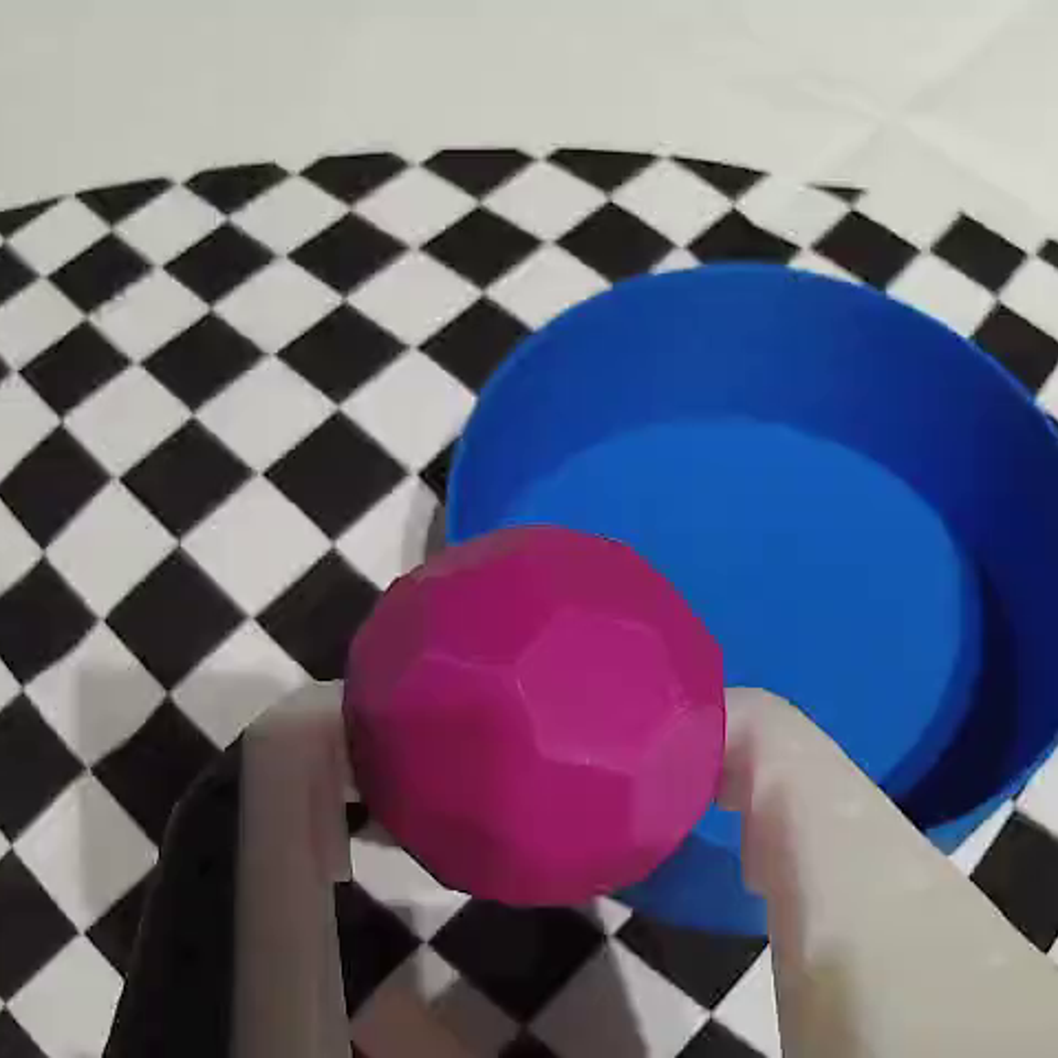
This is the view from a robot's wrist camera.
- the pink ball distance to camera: 10 centimeters.
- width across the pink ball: 4 centimeters.
